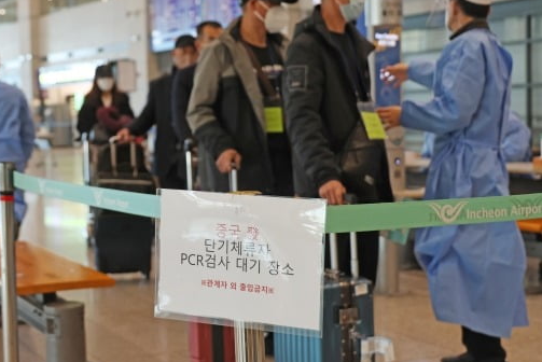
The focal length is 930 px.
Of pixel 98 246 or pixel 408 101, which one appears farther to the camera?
pixel 98 246

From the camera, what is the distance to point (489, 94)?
11.7 ft

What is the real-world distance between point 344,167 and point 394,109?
34 cm

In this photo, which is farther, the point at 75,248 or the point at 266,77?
the point at 75,248

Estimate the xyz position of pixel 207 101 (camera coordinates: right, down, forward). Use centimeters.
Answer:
(-29, -36, 418)

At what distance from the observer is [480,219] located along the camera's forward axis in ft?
7.59

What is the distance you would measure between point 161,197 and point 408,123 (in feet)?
5.76

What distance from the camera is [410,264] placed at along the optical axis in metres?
6.85

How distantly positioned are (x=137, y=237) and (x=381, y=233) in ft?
5.48

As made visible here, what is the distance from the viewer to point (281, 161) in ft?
14.1

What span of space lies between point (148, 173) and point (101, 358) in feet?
6.20

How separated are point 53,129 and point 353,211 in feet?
80.4

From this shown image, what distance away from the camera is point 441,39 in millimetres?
11909

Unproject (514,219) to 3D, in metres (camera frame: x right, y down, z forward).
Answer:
(0.61, 0.10, 2.35)

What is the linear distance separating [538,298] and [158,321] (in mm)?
2268

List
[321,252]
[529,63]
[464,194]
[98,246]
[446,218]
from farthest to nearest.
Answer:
[529,63] → [98,246] → [464,194] → [446,218] → [321,252]

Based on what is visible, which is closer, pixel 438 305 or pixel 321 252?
pixel 321 252

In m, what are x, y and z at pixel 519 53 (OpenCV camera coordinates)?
(2.91, -1.49, 10.89)

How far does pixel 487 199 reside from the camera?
7.64ft

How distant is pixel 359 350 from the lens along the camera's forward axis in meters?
3.09

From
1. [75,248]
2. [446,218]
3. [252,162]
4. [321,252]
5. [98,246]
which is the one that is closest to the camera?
[321,252]

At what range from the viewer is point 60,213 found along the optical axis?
10.8 m

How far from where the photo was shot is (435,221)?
2237 millimetres
